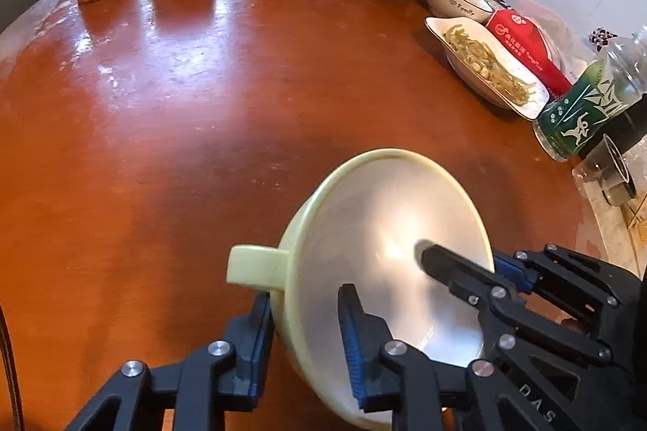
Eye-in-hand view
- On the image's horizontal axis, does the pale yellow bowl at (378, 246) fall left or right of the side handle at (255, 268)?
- right
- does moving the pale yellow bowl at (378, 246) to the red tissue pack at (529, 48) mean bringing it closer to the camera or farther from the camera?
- farther
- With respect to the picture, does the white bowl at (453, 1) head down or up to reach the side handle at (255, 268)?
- down
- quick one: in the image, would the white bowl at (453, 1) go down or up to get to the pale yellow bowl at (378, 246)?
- down
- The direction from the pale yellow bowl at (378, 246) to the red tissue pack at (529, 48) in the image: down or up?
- up
